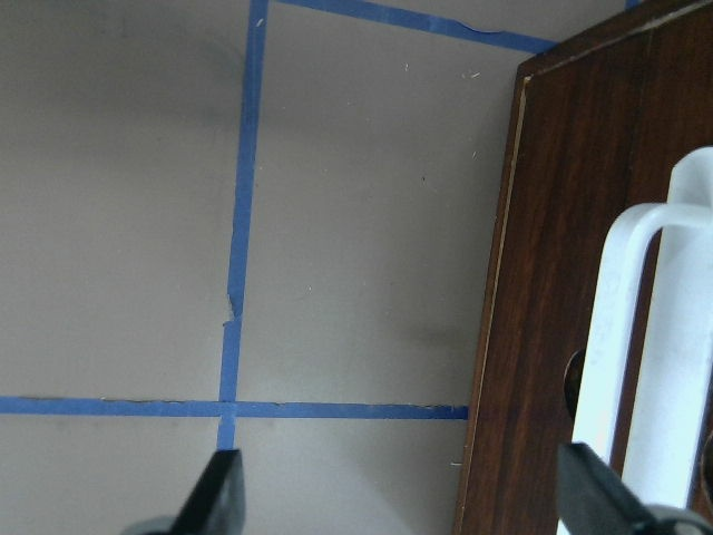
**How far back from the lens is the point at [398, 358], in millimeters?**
roughly 335 millimeters

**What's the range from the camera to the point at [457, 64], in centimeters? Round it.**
roughly 32 centimeters

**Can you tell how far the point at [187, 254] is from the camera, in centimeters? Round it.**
roughly 30 centimeters

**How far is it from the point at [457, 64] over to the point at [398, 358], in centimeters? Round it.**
roughly 19 centimeters

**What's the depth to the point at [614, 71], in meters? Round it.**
roughly 0.24 meters

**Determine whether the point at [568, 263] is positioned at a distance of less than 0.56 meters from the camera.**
yes

